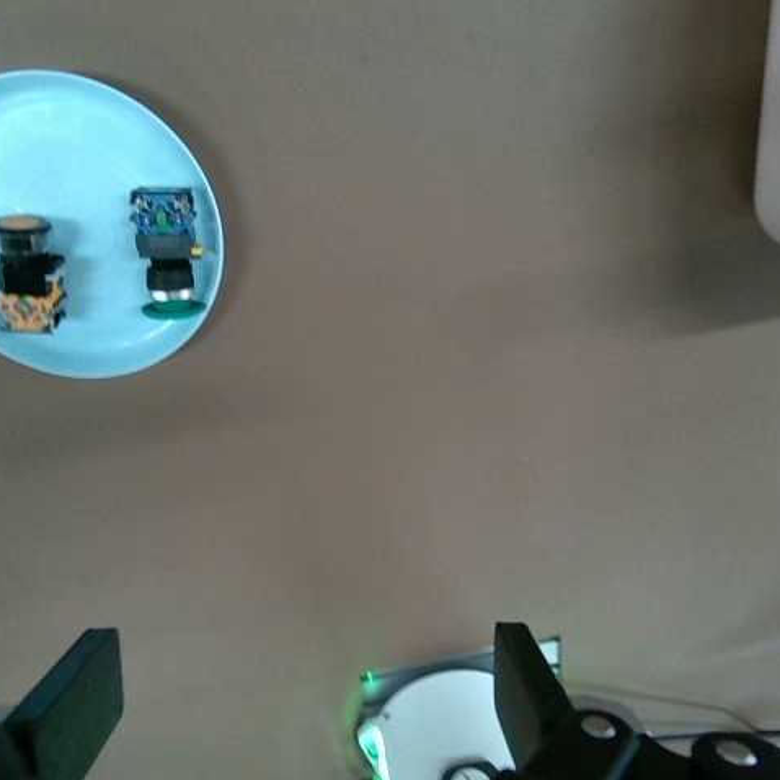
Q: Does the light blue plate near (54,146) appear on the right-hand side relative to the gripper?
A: No.
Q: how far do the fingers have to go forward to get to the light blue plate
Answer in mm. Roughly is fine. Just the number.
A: 227
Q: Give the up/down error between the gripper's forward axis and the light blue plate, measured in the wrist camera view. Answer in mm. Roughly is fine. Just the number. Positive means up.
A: 194
